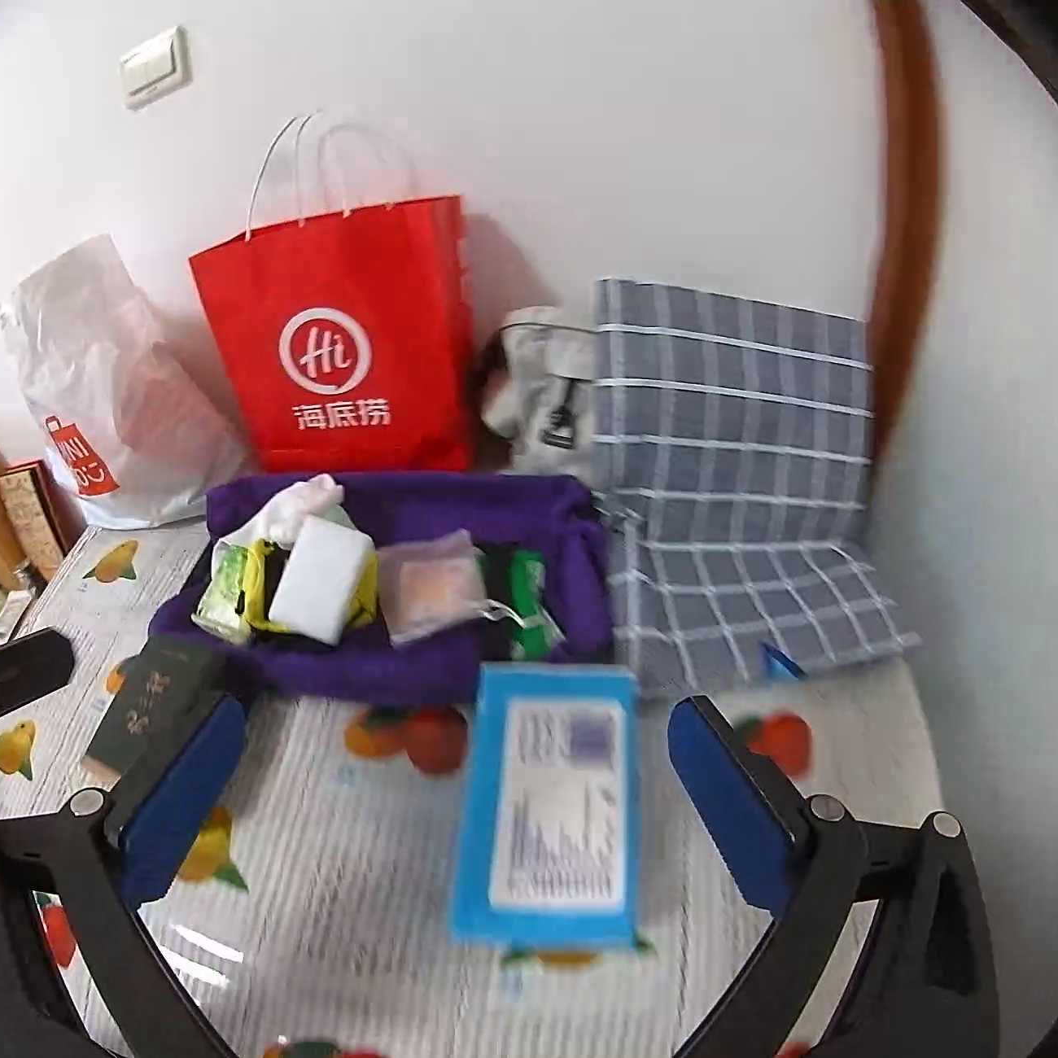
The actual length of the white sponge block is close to 0.081 meters.
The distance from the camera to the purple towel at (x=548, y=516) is 0.436 meters.
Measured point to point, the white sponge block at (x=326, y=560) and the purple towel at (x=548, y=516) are 0.199 meters apart.
